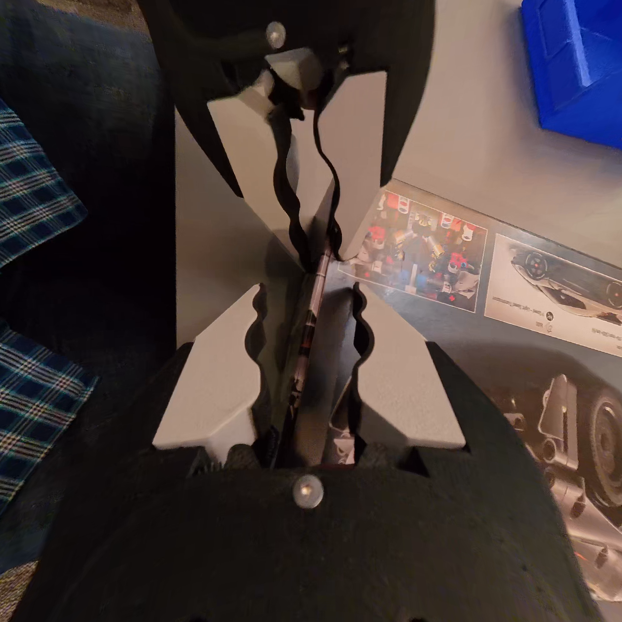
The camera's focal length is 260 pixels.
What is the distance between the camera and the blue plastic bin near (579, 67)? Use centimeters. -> It's 26.6 cm away.
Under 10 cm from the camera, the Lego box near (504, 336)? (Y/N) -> N
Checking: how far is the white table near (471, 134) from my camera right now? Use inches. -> The white table near (471, 134) sits about 11.3 in away.
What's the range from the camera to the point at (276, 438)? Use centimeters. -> Roughly 13.9 cm from the viewpoint.
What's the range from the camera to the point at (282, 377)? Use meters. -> Estimated at 0.181 m.
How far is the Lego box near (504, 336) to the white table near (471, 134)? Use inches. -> That's roughly 9.7 in.
